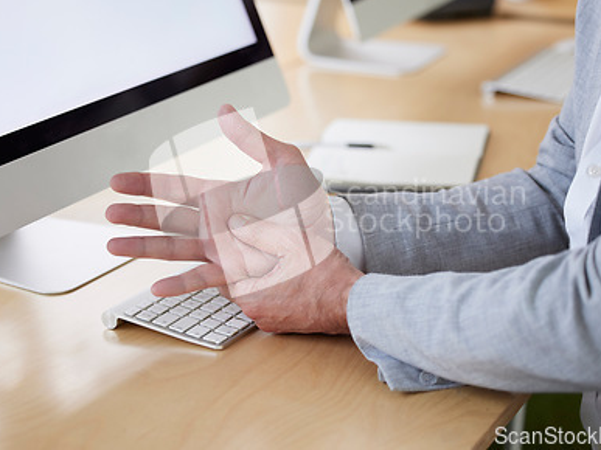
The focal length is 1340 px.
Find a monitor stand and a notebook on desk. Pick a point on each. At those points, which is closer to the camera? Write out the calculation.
Monitor stand: at (45, 256), depth ~ 130.7 cm
Notebook on desk: at (398, 154), depth ~ 149.9 cm
Compare the depths: 130.7 < 149.9
Answer: monitor stand
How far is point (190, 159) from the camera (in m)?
1.283
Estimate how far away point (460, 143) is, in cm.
154.7
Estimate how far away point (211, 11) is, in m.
1.340
